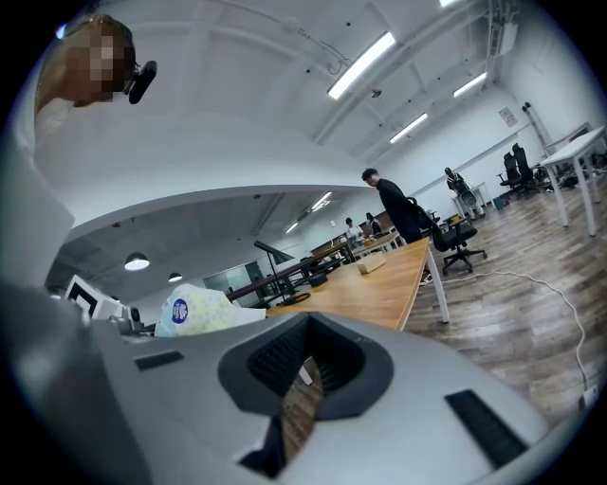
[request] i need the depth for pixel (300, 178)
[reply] 7.4 ft
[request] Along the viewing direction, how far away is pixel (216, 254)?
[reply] 18.6 ft
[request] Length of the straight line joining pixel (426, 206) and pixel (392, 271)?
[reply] 16.6 ft
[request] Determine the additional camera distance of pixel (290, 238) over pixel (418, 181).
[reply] 9.7 ft
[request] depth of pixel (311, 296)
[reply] 3.1 ft
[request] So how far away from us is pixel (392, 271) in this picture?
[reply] 2.3 ft
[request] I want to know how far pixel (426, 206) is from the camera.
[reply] 13.1 ft
